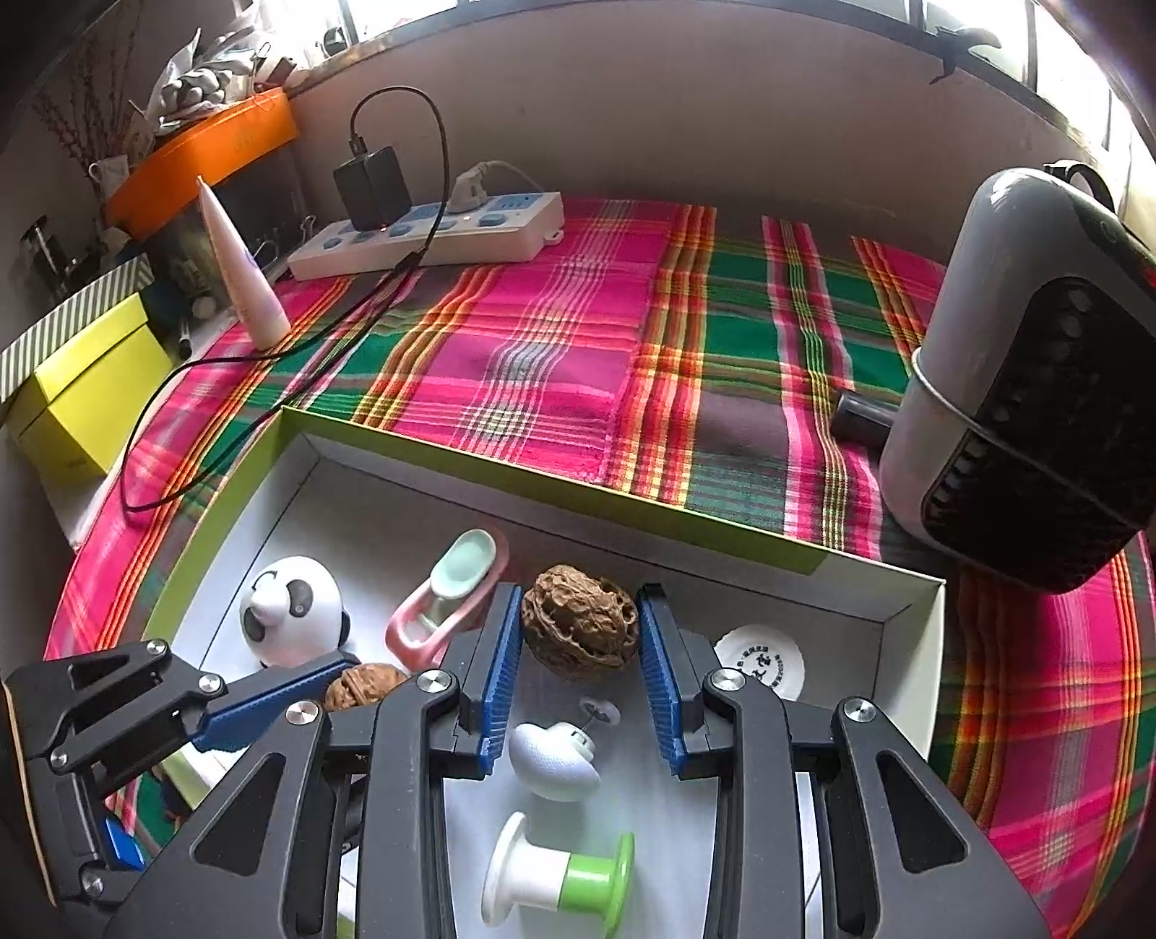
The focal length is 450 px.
What's the actual width across the brown wrinkled walnut at 579,624? Answer in cm.
Answer: 3.1 cm
